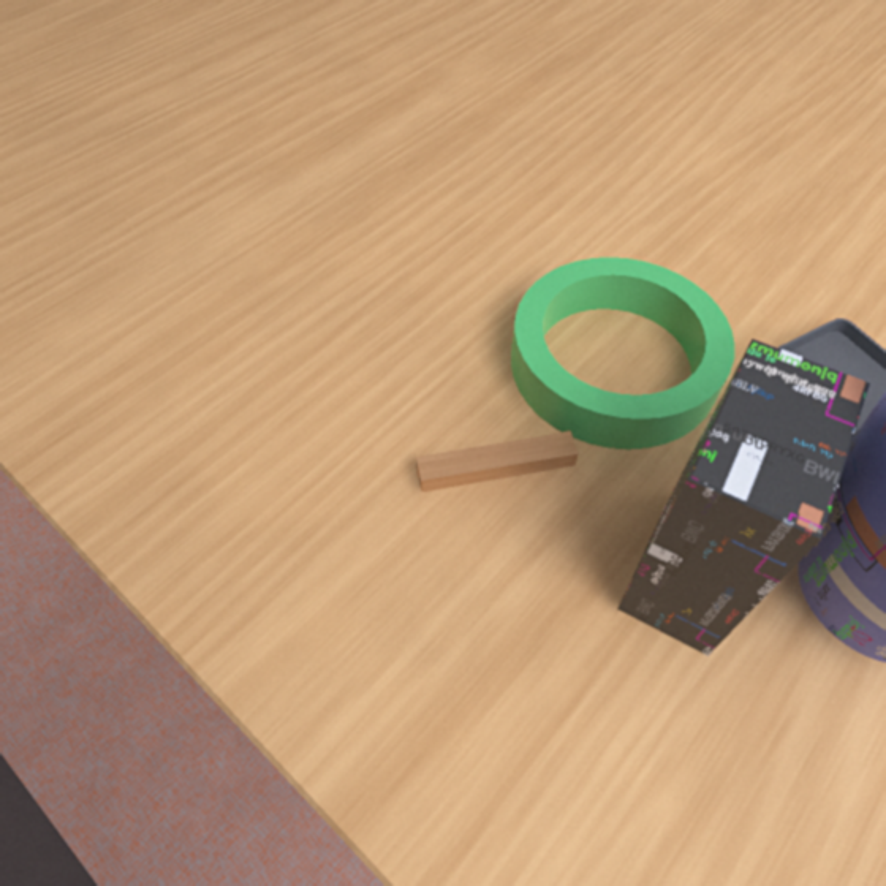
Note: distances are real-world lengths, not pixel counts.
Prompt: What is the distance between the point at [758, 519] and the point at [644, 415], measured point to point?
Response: ~0.11 meters

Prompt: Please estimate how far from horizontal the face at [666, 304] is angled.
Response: ~90 degrees

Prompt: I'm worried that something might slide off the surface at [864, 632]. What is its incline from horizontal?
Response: ~79 degrees

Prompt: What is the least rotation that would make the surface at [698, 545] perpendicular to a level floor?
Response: ~0 degrees

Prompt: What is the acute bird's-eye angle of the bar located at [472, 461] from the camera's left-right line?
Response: ~12 degrees

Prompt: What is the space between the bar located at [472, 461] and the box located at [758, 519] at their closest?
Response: ~0.04 meters

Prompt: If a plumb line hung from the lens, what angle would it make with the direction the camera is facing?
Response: ~34 degrees

